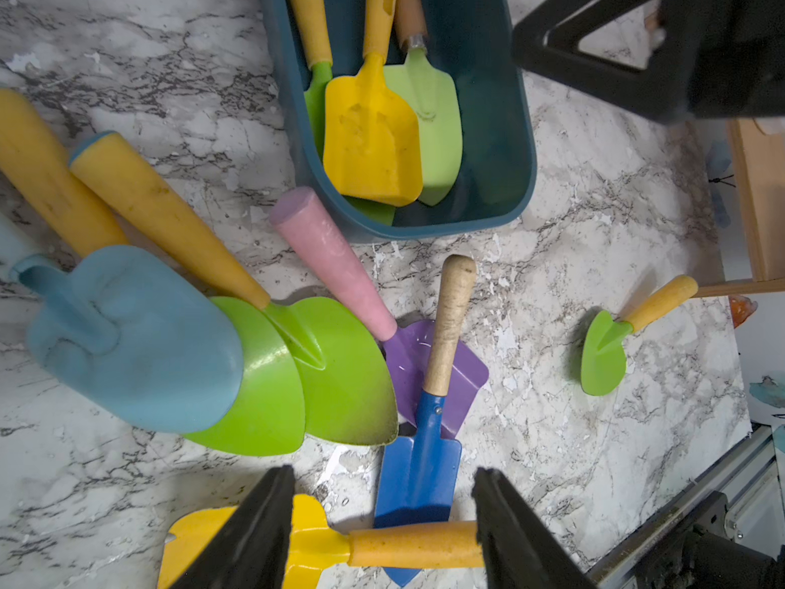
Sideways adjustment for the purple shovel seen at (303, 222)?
Left: 3.7 cm
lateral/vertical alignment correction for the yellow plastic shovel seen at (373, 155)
Left: 0.6 cm, then up: 6.1 cm
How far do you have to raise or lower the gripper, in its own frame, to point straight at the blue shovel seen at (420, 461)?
Down: 11.4 cm
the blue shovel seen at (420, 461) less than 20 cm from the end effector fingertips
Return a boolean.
True
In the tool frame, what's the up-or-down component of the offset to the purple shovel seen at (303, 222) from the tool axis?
Up: 4.4 cm
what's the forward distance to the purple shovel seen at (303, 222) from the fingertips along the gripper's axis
9.2 cm
